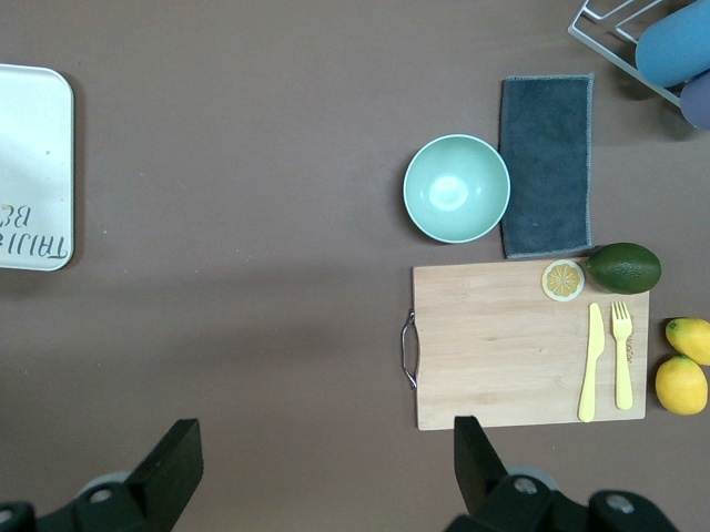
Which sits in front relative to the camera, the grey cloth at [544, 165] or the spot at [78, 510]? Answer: The spot at [78, 510] is nearer.
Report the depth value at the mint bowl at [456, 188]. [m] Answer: 0.571 m.
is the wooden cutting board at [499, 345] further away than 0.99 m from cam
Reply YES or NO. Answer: NO
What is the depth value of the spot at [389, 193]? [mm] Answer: It's roughly 583 mm from the lens.
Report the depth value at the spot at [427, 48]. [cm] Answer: About 56.2 cm from the camera.
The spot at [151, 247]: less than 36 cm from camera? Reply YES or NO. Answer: NO
